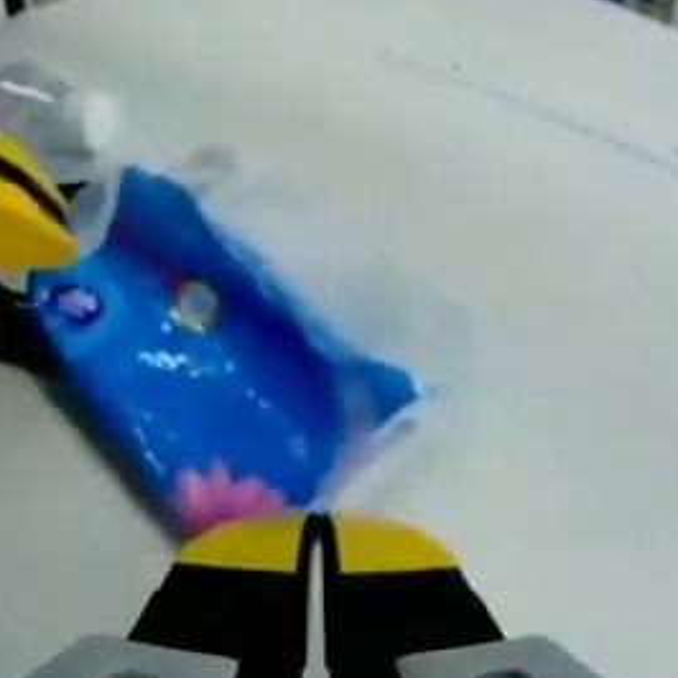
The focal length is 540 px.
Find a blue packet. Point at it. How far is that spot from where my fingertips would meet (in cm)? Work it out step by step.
Where the fingertips would meet: at (350, 494), depth ≈ 12.8 cm
Blue packet: at (235, 403), depth ≈ 16.0 cm
Ahead = object depth - fingertip depth = 16.0 - 12.8 = 3.2 cm
Right of the fingertips ≈ -3.2 cm
Down from the fingertips ≈ -1.6 cm
Total distance = √(ahead² + right² + down²) = √(3.2² + (-3.2)² + (-1.6)²) = 4.8 cm
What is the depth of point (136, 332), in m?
0.173
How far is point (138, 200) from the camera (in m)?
0.177
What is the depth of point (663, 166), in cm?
32.1
